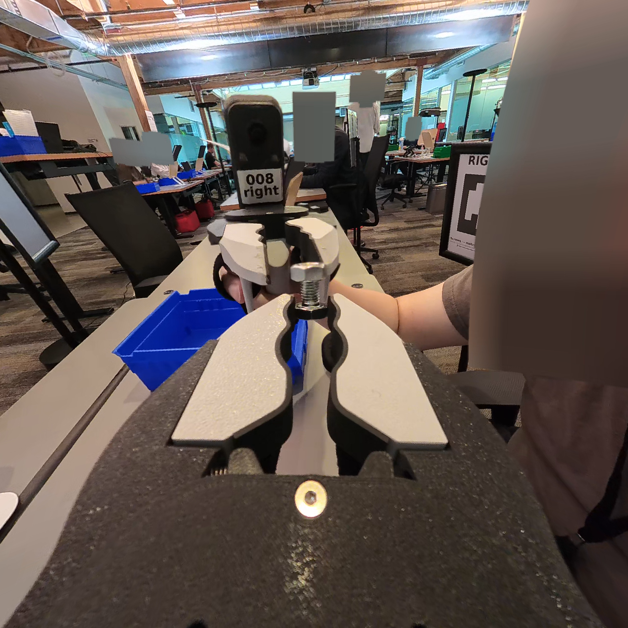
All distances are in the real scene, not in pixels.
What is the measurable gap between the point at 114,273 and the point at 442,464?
3879mm

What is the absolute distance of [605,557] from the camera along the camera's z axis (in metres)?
0.253

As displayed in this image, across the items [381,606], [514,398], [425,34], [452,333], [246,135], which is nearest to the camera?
[381,606]

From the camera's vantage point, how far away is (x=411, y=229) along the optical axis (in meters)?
3.445

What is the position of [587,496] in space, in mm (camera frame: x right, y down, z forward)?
(279, 186, 268)

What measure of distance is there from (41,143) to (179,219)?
2.662 m

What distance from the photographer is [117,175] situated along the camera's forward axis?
2.924 m

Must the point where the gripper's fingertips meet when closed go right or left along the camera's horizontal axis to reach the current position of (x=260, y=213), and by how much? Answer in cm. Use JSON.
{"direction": "left", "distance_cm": 4.2}

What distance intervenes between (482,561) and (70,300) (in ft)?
9.550

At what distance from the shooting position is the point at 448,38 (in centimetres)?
478.4

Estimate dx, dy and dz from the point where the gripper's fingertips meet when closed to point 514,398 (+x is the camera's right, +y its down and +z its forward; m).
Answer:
(0.395, 0.175, 0.374)

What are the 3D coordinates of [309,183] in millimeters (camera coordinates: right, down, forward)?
(-37, -1015, 2046)

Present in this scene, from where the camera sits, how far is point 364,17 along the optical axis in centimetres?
425.4

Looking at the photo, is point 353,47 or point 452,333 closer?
point 452,333

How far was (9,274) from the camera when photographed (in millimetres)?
3327

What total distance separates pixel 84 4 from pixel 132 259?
218.98 inches

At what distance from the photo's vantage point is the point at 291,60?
15.854 ft

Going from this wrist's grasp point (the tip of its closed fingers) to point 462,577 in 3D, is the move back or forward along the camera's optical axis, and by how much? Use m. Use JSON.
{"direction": "back", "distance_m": 0.104}

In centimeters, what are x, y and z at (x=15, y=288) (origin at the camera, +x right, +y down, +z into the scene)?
(-288.5, -24.2, 254.4)

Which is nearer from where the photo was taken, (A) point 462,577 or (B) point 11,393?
(A) point 462,577

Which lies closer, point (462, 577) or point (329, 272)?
point (462, 577)

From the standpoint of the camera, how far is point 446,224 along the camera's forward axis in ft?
2.584

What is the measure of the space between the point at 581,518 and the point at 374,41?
686.1 centimetres

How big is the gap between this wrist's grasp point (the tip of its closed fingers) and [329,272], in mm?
17

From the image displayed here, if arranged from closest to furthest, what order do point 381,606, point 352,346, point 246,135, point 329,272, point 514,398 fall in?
point 381,606, point 352,346, point 329,272, point 246,135, point 514,398

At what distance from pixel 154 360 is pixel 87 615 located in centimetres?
44.2

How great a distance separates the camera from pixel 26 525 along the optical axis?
0.309 metres
